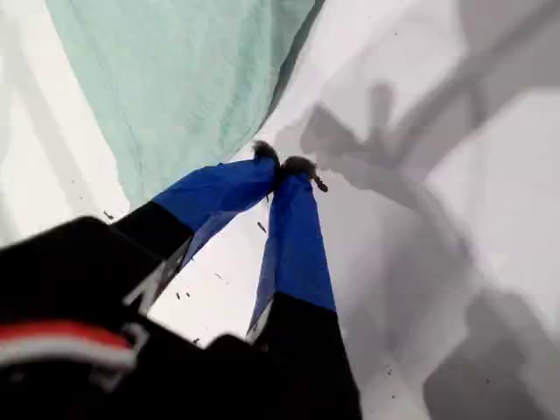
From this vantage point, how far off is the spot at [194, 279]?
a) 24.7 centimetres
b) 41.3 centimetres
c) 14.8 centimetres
a
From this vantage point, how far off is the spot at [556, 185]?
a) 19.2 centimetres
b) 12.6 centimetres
b
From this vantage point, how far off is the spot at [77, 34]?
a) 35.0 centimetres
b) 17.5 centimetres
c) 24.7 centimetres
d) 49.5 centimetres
c
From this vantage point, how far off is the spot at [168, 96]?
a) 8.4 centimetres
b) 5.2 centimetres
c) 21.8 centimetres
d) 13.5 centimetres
c
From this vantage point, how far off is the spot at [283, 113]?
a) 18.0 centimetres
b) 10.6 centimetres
a
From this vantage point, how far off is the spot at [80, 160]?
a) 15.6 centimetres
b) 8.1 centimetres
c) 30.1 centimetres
c
